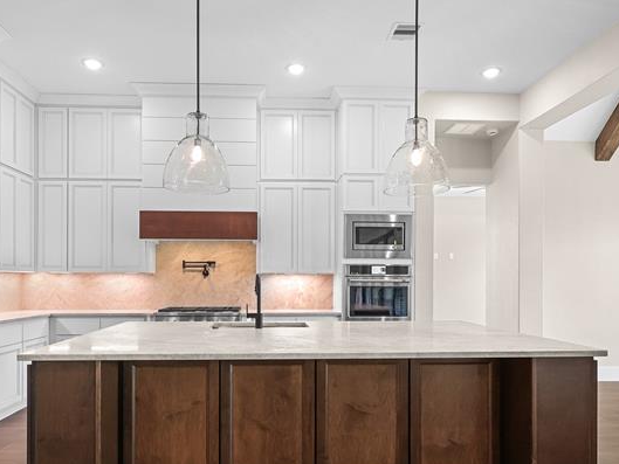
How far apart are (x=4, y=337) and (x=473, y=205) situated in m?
6.93

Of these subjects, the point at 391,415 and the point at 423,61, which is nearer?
the point at 391,415

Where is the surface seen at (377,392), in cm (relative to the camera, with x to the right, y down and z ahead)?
(33, 80, 287)

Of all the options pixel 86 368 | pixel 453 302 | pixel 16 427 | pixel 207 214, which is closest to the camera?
pixel 86 368

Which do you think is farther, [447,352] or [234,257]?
[234,257]

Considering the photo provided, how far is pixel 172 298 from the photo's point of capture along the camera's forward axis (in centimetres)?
626

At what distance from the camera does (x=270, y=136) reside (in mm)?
6157

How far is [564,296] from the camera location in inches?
274

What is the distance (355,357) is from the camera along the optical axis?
2590 mm

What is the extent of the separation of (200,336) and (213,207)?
285cm

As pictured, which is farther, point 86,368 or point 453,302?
point 453,302

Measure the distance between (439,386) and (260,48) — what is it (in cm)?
316

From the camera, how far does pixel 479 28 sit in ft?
14.9

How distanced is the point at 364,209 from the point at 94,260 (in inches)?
110

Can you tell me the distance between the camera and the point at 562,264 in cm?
698

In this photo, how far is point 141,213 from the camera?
577 cm

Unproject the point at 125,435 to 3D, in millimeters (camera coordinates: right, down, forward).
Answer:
(-887, 984, 2751)

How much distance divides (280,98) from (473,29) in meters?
2.20

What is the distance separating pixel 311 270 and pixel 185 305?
1.42 m

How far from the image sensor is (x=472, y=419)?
293 centimetres

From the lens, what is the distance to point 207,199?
19.3 feet

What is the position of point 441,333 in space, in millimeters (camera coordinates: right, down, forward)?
(736, 577, 3285)

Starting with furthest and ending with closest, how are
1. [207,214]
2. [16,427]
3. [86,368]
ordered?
[207,214]
[16,427]
[86,368]
